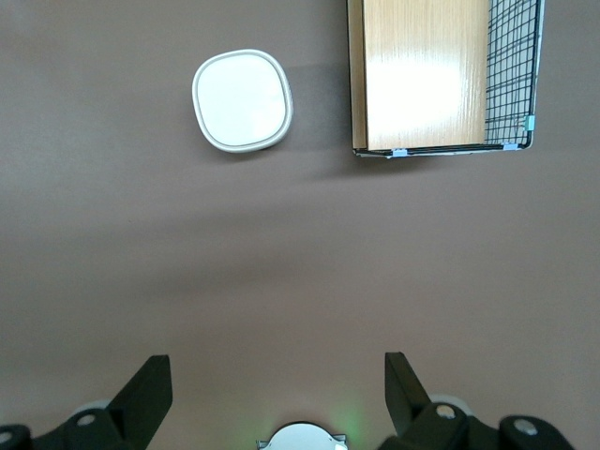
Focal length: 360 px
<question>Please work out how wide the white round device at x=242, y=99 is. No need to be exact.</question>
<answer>13 cm</answer>
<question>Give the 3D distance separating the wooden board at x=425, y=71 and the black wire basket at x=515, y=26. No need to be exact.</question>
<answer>roughly 10 cm</answer>
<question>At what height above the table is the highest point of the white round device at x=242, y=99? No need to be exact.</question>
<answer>It reaches 14 cm.</answer>
